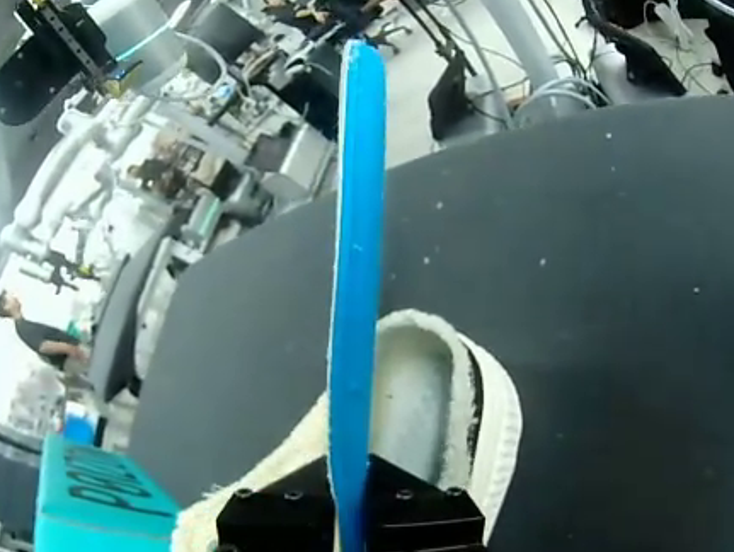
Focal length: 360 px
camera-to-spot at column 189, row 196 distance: 3320 millimeters
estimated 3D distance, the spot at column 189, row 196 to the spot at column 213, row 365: 3503 millimeters
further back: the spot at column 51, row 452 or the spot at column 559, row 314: The spot at column 51, row 452
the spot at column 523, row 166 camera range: 211 millimeters
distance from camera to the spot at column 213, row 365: 361 millimeters
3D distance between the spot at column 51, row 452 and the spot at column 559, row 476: 492 millimeters
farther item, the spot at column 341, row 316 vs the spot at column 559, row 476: The spot at column 559, row 476
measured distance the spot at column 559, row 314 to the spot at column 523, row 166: 107 millimeters
